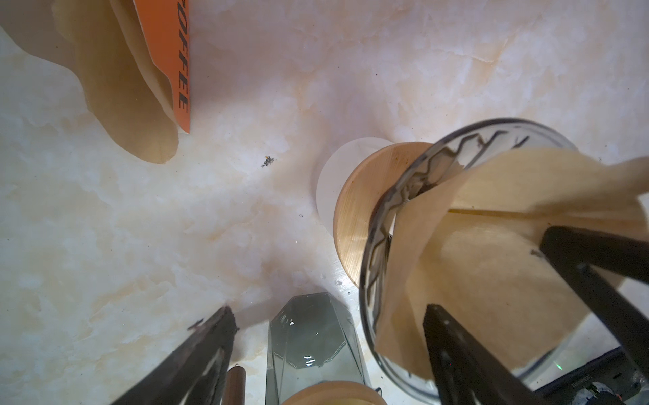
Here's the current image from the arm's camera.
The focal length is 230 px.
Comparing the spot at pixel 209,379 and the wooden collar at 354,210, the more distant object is the wooden collar at 354,210.
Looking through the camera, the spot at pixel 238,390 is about 20.7 centimeters away.
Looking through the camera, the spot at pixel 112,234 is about 20.2 centimeters away.
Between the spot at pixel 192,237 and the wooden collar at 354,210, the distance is 16.6 centimeters.
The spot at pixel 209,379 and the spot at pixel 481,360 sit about 8.8 centimeters from each other.
